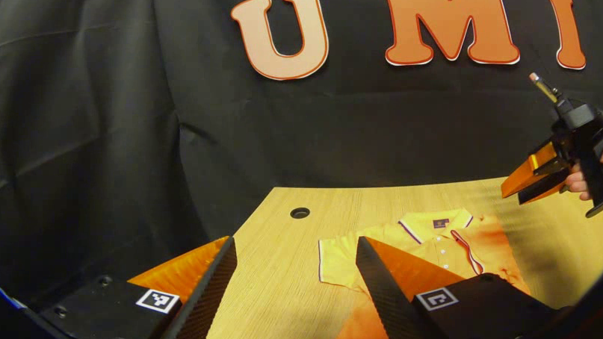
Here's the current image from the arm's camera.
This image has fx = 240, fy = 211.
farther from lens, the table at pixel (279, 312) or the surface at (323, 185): the surface at (323, 185)
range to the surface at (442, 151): 617 mm
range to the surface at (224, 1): 555 mm
